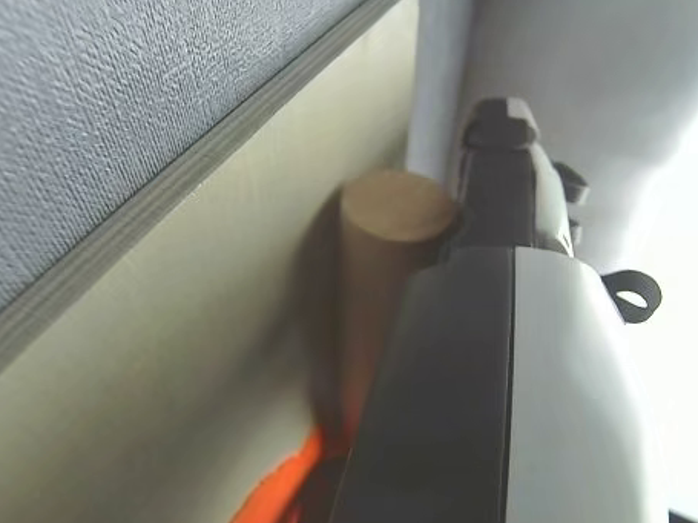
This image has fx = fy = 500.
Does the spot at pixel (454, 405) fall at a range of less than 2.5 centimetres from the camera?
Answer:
no
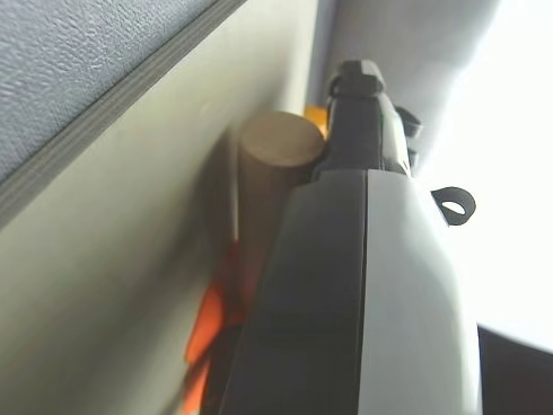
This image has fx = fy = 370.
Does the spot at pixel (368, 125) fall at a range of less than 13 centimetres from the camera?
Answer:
yes
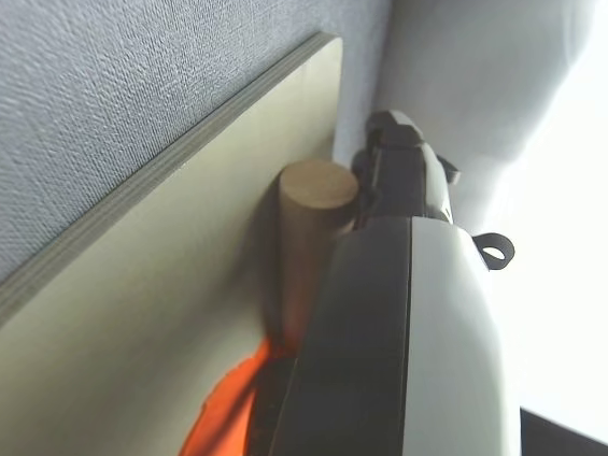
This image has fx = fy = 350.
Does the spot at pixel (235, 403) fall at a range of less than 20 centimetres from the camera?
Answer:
yes
